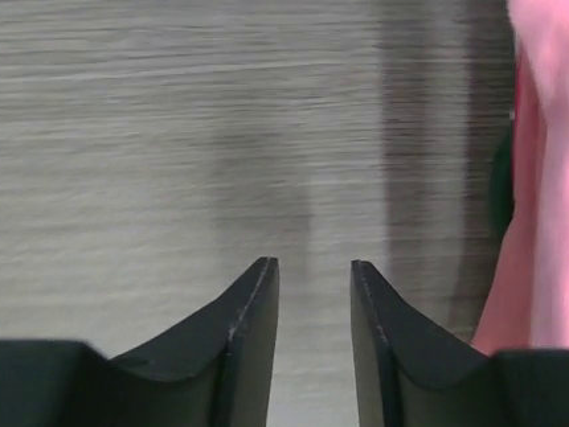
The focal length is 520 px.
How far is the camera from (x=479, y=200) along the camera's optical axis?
193mm

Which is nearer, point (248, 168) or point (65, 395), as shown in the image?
point (65, 395)

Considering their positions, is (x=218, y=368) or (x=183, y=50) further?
(x=183, y=50)

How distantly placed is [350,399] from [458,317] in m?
0.055

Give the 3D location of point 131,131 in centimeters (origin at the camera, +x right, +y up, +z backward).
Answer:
(-5.6, 3.0, -19.3)

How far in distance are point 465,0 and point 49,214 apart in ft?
0.564

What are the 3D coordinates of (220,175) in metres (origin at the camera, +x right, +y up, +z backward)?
(-0.024, 0.014, -0.195)

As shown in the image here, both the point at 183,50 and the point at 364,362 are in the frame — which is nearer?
the point at 364,362

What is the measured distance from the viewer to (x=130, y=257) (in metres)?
0.201

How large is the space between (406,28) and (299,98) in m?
0.046

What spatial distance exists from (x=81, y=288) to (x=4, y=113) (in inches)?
2.77

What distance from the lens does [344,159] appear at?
0.630 feet

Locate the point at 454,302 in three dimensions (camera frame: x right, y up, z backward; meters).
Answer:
(0.067, -0.035, -0.200)

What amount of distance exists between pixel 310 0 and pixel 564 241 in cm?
12.1

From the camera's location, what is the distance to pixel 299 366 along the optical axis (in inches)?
8.14

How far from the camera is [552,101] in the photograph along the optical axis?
0.111 metres

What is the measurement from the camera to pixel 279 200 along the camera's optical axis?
0.642 ft

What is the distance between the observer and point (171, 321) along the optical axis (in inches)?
8.08

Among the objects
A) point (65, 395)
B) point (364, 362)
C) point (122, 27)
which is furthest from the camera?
point (122, 27)

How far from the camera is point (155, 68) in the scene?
0.620 ft

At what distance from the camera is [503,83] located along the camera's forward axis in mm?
185

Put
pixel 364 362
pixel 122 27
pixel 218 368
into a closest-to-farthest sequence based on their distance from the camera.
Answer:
pixel 218 368, pixel 364 362, pixel 122 27

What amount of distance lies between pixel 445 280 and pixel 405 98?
7.2 cm
